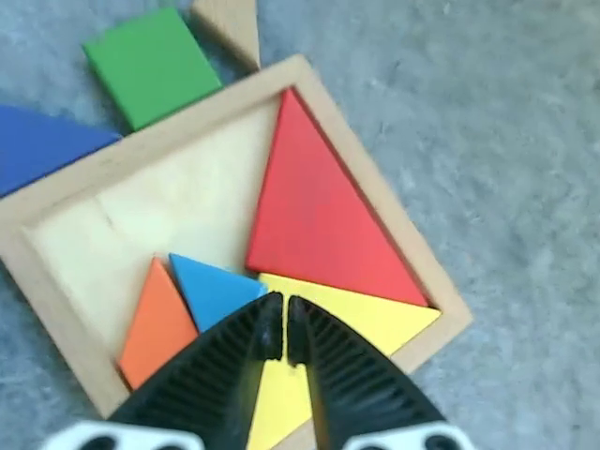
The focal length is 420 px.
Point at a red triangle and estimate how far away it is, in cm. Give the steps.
Position in the image: (315, 232)
Opposite edges: (248, 268), (359, 196)
Apparent size = √((359 − 248)² + (268 − 196)²) = 132 px
Real size ≈ 4.7 cm
Distance from the camera = focal length × real size / apparent size = 420 × 4.7 / 132 = 15.0 cm
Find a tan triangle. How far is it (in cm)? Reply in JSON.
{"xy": [230, 19], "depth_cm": 15.3}
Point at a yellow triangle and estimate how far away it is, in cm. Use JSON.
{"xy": [388, 323], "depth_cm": 14.9}
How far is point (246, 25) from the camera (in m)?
0.15
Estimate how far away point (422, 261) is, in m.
0.16
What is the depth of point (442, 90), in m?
0.18
